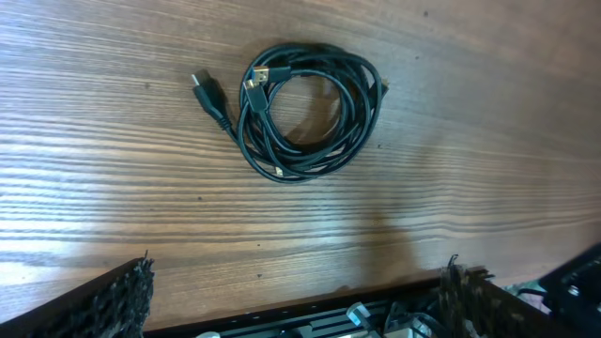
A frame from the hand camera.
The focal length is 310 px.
**Question:** Length of the plug @ 208,89?
**Answer:** 5.1 centimeters

